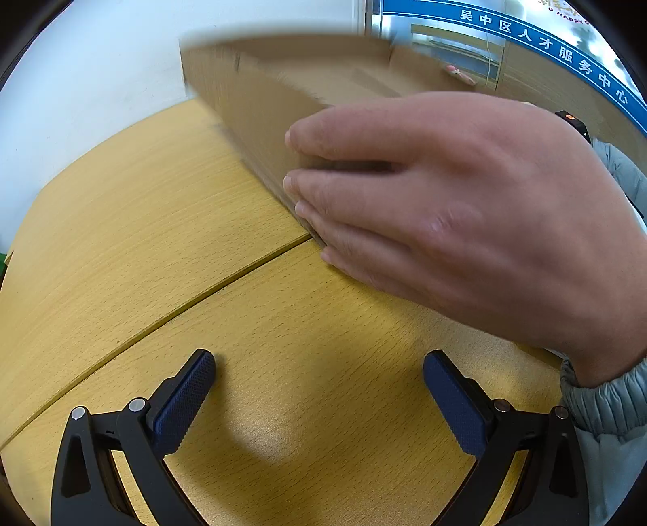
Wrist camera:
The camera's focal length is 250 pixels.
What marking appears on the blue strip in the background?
The blue strip has white Chinese characters written along it.
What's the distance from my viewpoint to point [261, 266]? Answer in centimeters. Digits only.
15.3
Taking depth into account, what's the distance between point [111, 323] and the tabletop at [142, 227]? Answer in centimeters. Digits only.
9.6
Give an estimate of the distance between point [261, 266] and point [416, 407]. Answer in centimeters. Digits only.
12.1
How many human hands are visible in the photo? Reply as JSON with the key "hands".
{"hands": 1}
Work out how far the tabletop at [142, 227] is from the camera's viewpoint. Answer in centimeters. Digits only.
17.9
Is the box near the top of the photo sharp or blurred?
Blurred, as if moving
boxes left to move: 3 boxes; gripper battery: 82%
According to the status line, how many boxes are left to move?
There are 3 boxes left to move.
